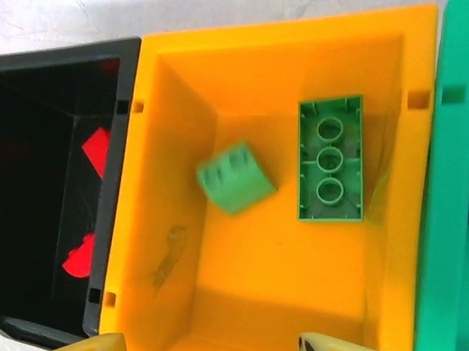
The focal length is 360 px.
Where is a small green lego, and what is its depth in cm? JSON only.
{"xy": [236, 177], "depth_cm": 19.1}
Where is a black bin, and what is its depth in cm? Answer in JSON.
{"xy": [104, 221], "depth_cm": 16.6}
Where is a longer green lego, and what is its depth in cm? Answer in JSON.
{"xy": [329, 160], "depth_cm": 18.3}
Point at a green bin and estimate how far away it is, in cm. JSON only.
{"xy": [449, 226], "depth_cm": 11.2}
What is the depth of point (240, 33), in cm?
15.2
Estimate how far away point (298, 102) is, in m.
0.19
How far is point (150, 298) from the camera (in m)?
0.18
